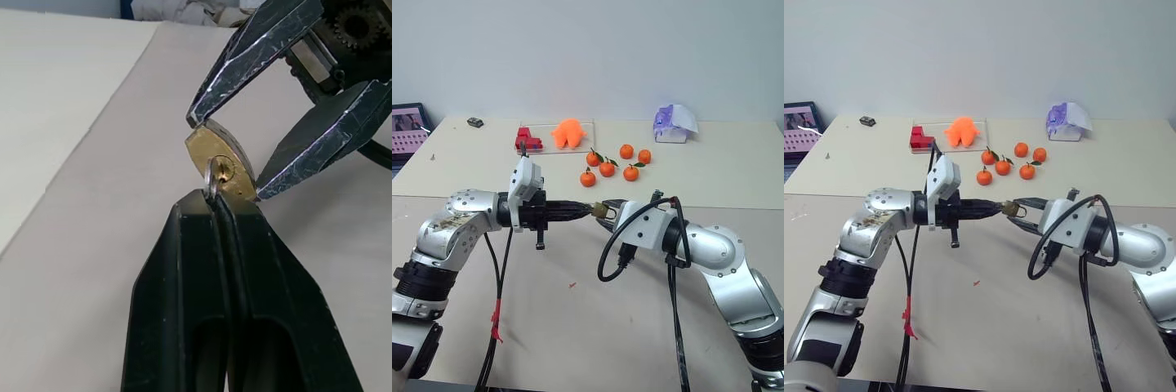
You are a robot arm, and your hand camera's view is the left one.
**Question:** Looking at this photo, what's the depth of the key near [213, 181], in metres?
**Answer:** 0.101 m.

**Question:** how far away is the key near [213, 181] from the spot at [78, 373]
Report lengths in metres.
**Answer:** 0.162 m.

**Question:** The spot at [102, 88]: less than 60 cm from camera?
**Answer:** Yes.

